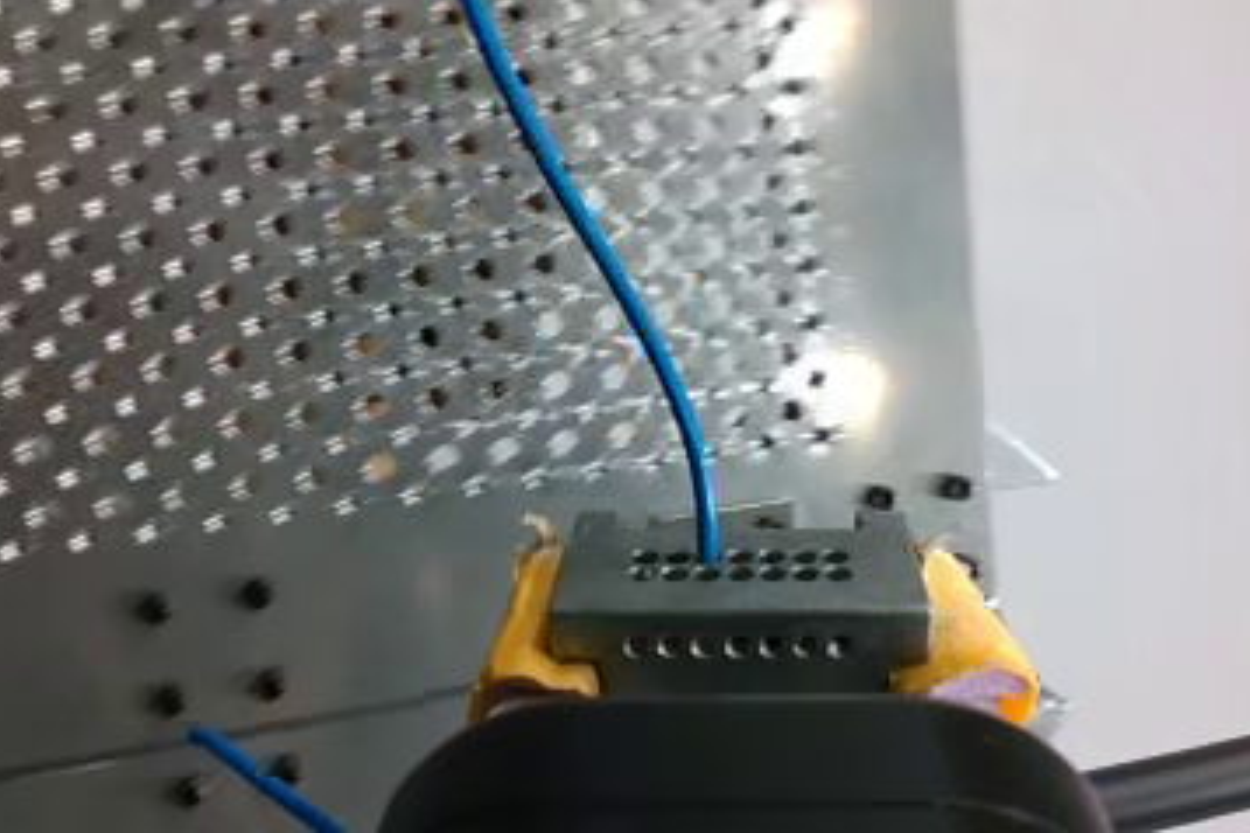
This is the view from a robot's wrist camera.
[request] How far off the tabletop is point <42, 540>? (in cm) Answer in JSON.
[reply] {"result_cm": 2.2}
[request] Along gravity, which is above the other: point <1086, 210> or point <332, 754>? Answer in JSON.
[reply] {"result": "point <332, 754>"}
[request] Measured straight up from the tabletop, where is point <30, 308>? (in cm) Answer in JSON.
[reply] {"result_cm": 1.6}
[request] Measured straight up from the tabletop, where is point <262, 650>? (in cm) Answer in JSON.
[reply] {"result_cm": 2.4}
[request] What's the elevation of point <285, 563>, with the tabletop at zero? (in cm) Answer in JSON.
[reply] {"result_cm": 2.1}
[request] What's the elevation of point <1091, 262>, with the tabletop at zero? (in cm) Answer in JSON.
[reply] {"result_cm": 0.0}
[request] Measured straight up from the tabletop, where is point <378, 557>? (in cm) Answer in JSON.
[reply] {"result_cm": 2.1}
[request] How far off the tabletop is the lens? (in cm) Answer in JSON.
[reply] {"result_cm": 37.1}
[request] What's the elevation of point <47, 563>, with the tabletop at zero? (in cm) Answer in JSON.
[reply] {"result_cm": 2.2}
